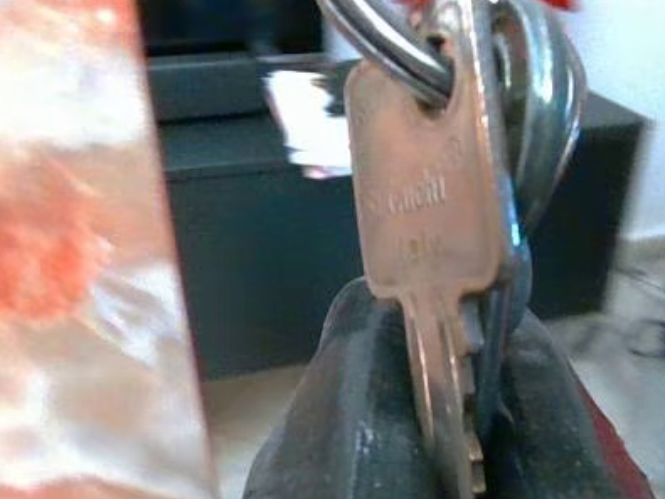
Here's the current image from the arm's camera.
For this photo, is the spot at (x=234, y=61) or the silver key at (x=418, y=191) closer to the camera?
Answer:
silver key at (x=418, y=191)
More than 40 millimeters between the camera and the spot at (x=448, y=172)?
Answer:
yes
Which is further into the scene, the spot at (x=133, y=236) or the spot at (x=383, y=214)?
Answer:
spot at (x=133, y=236)
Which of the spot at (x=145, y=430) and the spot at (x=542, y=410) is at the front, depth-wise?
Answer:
spot at (x=542, y=410)
